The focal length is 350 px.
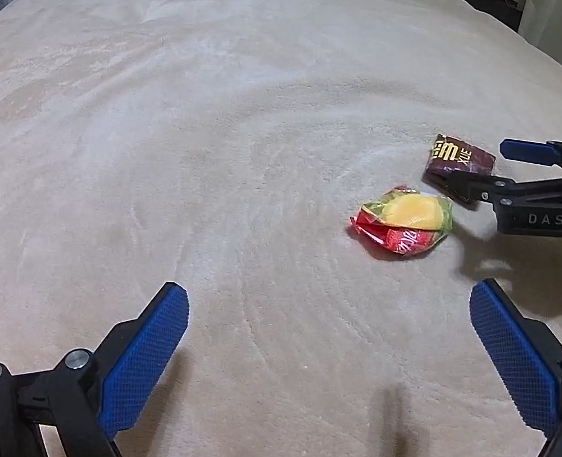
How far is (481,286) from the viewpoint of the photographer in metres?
0.10

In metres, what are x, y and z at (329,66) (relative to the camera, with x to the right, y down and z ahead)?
(0.051, -0.177, 0.356)

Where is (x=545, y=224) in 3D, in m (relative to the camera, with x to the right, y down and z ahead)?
(0.143, 0.002, 0.153)

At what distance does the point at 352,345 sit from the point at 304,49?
1.118ft

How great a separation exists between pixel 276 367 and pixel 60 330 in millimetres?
106

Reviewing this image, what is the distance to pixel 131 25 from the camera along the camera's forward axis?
0.39 metres

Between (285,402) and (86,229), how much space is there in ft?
0.46

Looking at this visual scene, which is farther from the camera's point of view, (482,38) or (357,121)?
(482,38)

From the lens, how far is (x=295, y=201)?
0.750ft

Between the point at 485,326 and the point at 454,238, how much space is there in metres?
0.14

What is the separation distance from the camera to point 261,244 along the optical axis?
0.20m

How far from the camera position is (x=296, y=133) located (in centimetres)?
27.5

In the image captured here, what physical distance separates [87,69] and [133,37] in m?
0.09

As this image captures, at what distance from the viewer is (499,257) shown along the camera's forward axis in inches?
8.53

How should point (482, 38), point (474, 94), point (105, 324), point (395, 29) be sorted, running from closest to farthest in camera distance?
1. point (105, 324)
2. point (474, 94)
3. point (395, 29)
4. point (482, 38)

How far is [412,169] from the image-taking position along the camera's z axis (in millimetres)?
269

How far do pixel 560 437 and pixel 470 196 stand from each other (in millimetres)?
201

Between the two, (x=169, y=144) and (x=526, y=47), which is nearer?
(x=169, y=144)

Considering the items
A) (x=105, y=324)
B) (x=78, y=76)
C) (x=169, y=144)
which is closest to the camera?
(x=105, y=324)

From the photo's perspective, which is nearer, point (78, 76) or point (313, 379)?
point (313, 379)

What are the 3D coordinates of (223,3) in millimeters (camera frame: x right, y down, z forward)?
(-106, -356, 484)

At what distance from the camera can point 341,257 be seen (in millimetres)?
206

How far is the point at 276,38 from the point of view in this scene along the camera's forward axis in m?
0.39
